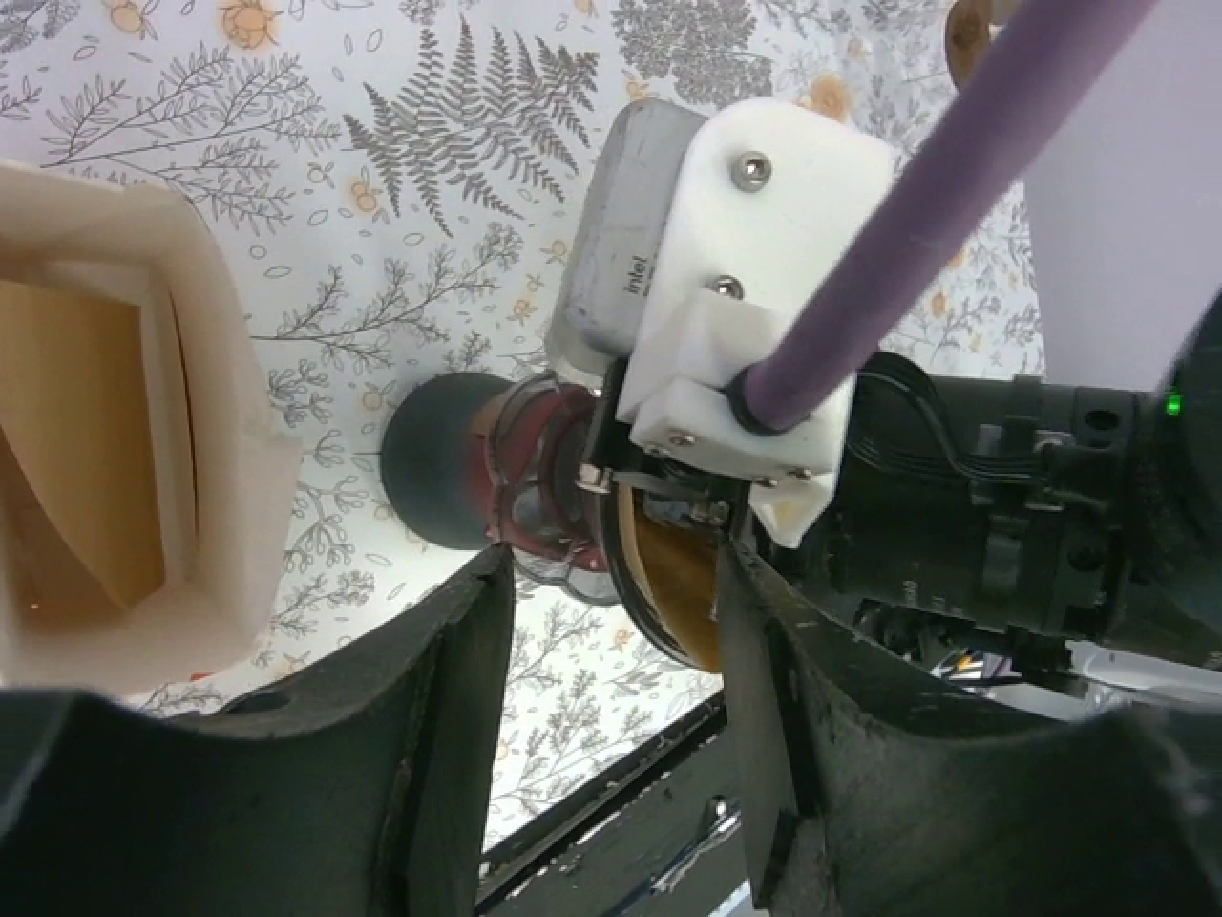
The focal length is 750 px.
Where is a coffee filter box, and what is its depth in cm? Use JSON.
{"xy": [149, 469], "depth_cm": 29.9}
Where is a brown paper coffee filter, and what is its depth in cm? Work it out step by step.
Location: (73, 400)
Edges: (58, 291), (90, 606)
Size in the image = sqrt((90 - 58)**2 + (606 - 291)**2) = 317 px
Real size ~ 10.5 cm
Distance from the camera = focal length * real size / size in the image = 750 * 10.5 / 317 = 24.8 cm
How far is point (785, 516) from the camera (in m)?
0.147
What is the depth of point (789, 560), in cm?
17.2
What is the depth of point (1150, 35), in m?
0.634
